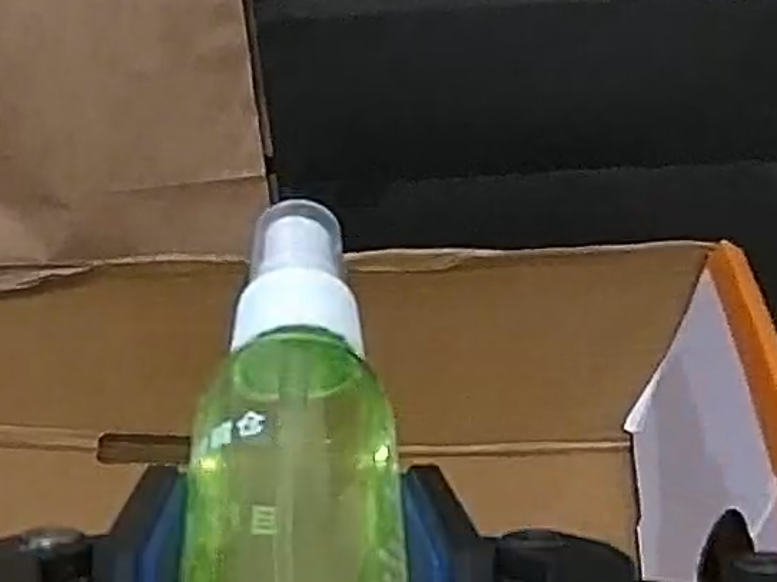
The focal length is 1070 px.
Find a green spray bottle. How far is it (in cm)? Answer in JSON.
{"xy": [298, 538], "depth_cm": 11.7}
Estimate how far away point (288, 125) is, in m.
0.35
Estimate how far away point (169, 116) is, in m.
0.40
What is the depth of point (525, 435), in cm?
31.4
